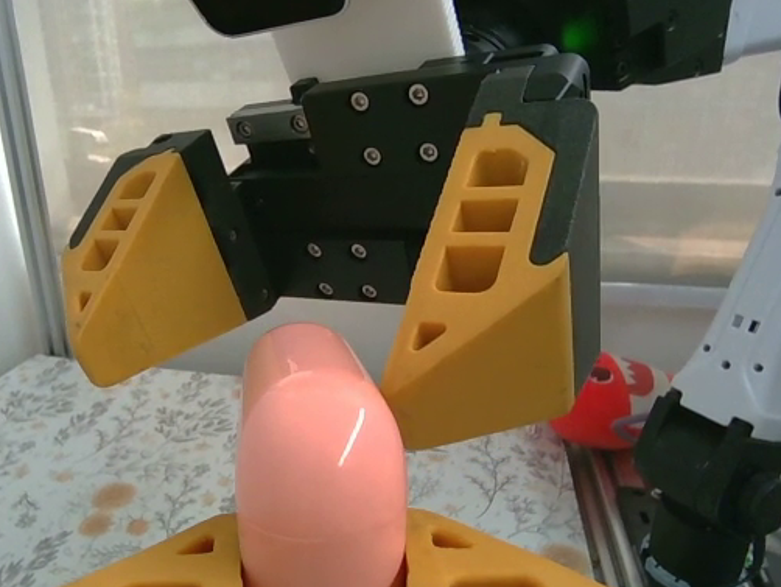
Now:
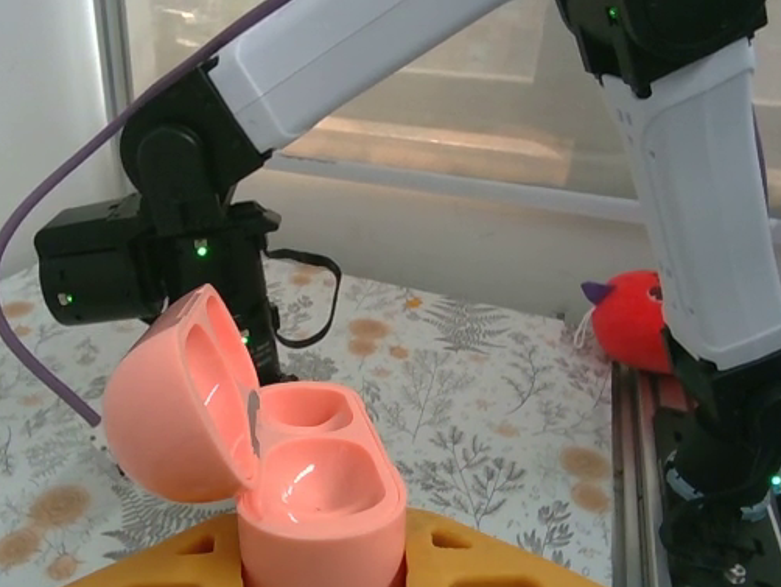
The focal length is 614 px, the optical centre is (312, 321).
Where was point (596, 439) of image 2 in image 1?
[569, 532]
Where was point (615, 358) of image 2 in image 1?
[566, 438]
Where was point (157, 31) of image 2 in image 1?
[68, 149]
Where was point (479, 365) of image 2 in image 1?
[440, 465]
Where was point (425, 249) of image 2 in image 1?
[363, 343]
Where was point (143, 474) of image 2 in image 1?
moved
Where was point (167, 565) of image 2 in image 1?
on the gripper
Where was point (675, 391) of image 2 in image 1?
[629, 467]
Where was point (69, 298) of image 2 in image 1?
moved
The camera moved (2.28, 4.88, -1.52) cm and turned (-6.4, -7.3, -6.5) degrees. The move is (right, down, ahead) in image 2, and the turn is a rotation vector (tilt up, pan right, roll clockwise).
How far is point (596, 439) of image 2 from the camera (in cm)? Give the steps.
Match in image 1: (569, 532)
Lens distortion: small
Without the rotation = (569, 532) rotated by (6.4, 7.3, 6.5) degrees = (632, 501)
Parallax in y = 501 − 439 = 62 px
Pixels from centre = 501 − 321 = 180 px
Depth = (focal length × move down − pixels from centre × move ahead) ÷ parallax = (614 × 4.88 − 180 × (-1.52)) ÷ 62 = (2996.32 − (-273.6)) ÷ 62 = 3269.92 ÷ 62 = 52.7 cm
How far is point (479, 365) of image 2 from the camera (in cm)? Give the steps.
Match in image 1: (440, 465)
Lens distortion: small
Without the rotation = (440, 465) rotated by (6.4, 7.3, 6.5) degrees = (507, 416)
Parallax in y = 416 − 365 = 51 px
Pixels from centre = 416 − 321 = 95 px
Depth = (focal length × move down − pixels from centre × move ahead) ÷ parallax = (614 × 4.88 − 95 × (-1.52)) ÷ 51 = (2996.32 − (-144.4)) ÷ 51 = 3140.72 ÷ 51 = 61.6 cm
